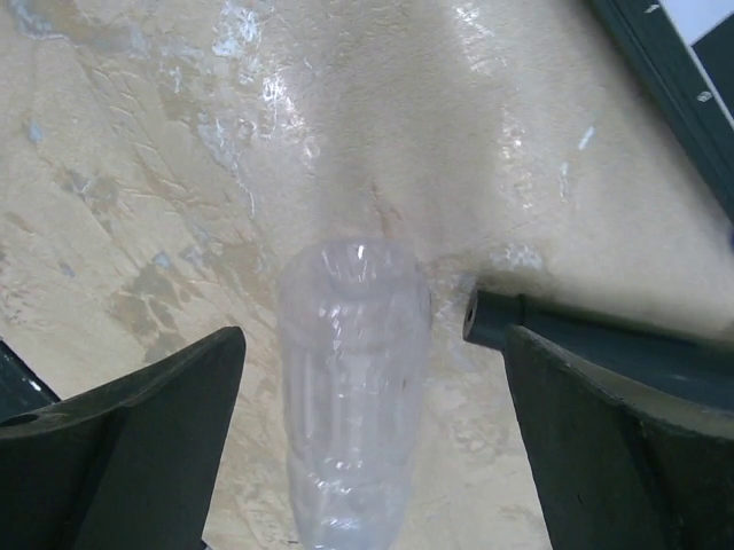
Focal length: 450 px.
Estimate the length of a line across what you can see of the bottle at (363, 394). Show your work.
Physical span: about 7.9 cm
Opposite edges: (283, 394), (422, 394)
Span in the image = 422 - 283 = 139 px
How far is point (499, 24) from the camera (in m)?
0.16
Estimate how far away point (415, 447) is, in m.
0.27
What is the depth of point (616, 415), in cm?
8.0
